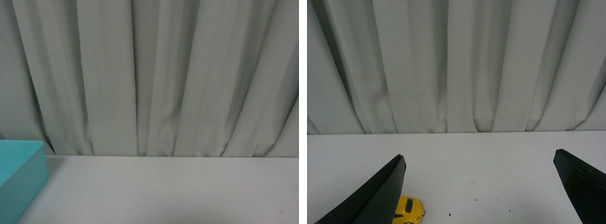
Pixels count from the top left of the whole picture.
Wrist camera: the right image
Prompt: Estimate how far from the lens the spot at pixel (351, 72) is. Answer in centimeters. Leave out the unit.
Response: 42.4

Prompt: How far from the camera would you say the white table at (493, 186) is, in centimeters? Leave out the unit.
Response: 39.8

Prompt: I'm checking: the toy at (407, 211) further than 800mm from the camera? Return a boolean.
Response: False

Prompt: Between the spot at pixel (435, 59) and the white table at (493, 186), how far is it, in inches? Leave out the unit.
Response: 12.2

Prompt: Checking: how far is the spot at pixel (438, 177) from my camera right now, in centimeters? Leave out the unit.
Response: 42.4

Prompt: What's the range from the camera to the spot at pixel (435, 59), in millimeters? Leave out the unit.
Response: 419

